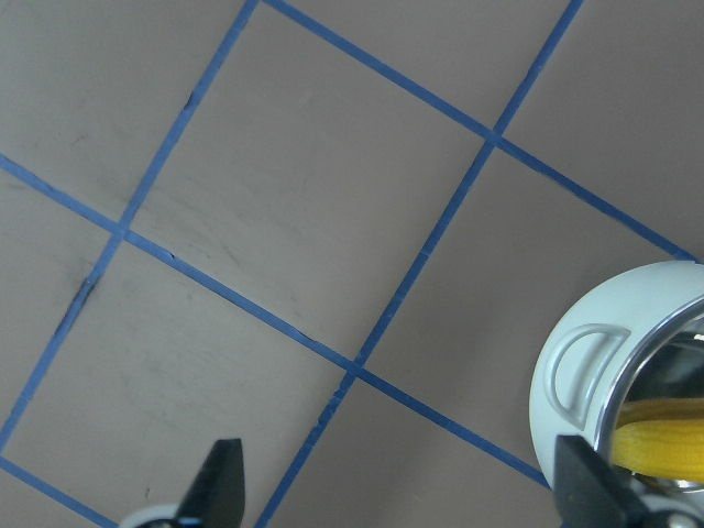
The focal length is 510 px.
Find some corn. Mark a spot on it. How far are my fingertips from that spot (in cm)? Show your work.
Where the fingertips would meet: at (394, 448), depth ≈ 16.0 cm
Corn: at (653, 448), depth ≈ 37.4 cm
Ahead = object depth - fingertip depth = 37.4 - 16.0 = 21.4 cm
Right of the fingertips ≈ 20.8 cm
Down from the fingertips ≈ 7.8 cm
Distance = √(ahead² + right² + down²) = √(21.4² + 20.8² + 7.8²) = 30.8 cm
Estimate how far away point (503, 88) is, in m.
0.444
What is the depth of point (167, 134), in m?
0.445
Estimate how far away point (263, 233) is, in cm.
44.9
